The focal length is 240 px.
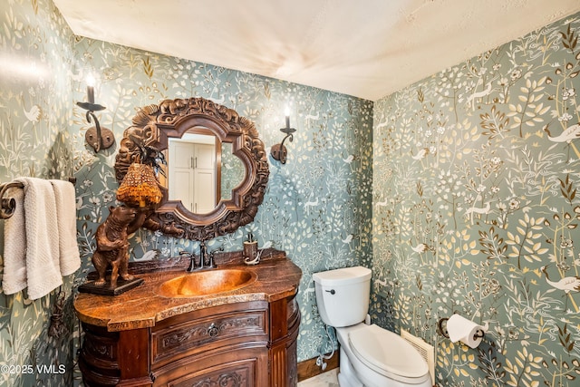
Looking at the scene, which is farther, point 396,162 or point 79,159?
point 396,162

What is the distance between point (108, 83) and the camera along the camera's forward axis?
135 centimetres

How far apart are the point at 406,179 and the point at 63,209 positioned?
2.02 metres

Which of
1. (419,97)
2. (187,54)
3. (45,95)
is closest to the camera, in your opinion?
(45,95)

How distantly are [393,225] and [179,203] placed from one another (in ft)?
5.28

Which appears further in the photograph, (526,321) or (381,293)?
(381,293)

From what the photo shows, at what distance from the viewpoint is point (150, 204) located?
1234 mm

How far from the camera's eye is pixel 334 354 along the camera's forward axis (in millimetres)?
1988

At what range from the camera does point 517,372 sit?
4.24ft

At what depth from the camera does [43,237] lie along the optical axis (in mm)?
793

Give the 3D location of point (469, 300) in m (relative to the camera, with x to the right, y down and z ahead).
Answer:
(1.11, 0.66, 1.50)

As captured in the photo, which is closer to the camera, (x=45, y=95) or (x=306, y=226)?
(x=45, y=95)

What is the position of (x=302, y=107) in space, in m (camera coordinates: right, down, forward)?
(0.09, -0.66, 1.87)

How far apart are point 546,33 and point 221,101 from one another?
1772mm

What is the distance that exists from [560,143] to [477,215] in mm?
509

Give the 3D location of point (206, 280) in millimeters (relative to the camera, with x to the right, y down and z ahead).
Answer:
(-488, 507, 1422)

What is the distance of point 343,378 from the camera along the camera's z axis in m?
1.83

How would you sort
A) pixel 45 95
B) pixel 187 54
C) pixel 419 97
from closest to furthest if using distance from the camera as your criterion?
pixel 45 95, pixel 187 54, pixel 419 97

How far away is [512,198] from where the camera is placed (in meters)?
1.33

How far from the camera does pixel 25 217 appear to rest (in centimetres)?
75

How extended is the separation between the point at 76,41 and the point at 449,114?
2.23 meters

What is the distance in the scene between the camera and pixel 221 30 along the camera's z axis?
126 centimetres

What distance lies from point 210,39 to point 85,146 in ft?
2.91
